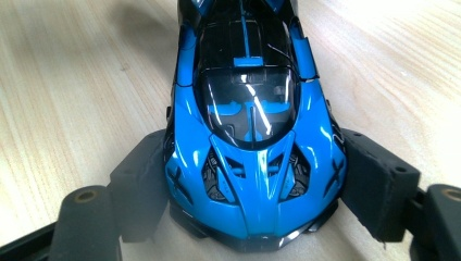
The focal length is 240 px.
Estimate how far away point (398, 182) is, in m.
0.060
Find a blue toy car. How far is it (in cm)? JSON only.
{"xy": [257, 164], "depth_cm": 7.2}
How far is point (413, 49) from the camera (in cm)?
14.3
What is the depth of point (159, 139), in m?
0.083
